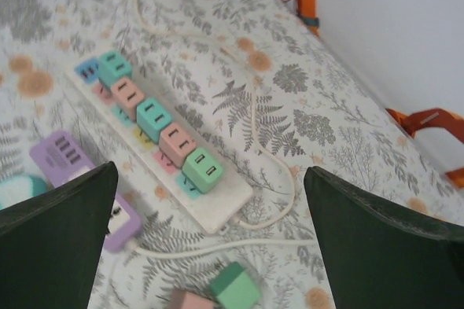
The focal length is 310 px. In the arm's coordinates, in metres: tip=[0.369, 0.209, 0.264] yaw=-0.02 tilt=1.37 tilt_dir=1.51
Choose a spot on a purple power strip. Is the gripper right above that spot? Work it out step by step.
Purple power strip: pixel (59, 157)
Where the gripper would land: (179, 247)
Error right in the image ≈ -0.149 m
Error up in the image ≈ 0.092 m
Image right, in the arm's axes = (cos(yaw), sin(yaw)) = (cos(-0.02), sin(-0.02)) = (1.000, -0.020)
Image up, in the arm's axes = (-sin(yaw), cos(yaw)) = (0.020, 1.000)
Move = error right * image right + error up * image up = -0.149 * (1.000, -0.020) + 0.092 * (0.020, 1.000) = (-0.147, 0.095) m
Target = tip + move = (0.369, 0.209) + (-0.147, 0.095) = (0.222, 0.304) m
Length of the move = sqrt((-0.147)^2 + 0.095^2) = 0.175 m
Lined up (within 0.02 m)? 0.175 >= 0.02, so no
